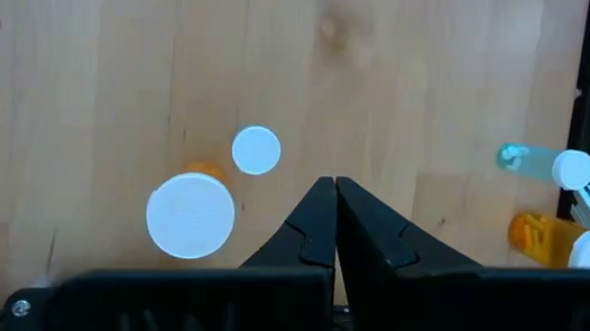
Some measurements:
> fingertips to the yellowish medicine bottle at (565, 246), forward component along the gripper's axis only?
Still 119 mm.
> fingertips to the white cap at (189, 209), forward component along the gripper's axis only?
Still 69 mm.
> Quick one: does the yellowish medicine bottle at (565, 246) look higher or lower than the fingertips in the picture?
The yellowish medicine bottle at (565, 246) is lower in the picture.
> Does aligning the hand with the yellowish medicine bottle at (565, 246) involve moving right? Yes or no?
yes
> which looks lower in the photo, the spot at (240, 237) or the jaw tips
In the photo, the spot at (240, 237) appears lower than the jaw tips.
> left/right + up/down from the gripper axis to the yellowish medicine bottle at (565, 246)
It's 182 mm to the right and 110 mm down in the gripper's frame.
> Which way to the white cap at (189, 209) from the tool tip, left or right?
Going by the photo, left.
